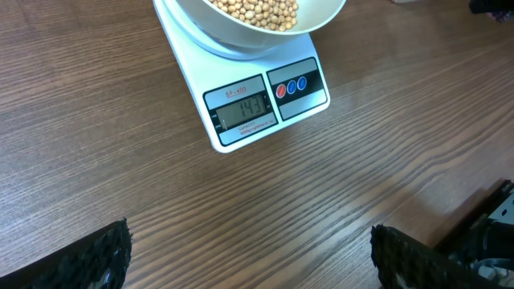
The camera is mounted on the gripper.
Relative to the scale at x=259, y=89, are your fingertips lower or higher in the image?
Lower
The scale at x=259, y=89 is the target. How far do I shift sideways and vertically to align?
Right by 3 mm / up by 6 mm
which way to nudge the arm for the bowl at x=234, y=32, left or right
Left
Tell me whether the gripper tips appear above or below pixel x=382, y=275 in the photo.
Above
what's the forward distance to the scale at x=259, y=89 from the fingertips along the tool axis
~195 mm
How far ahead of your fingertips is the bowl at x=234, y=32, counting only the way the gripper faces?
~140 mm
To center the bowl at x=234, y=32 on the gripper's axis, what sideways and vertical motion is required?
Left by 16 mm / up by 62 mm
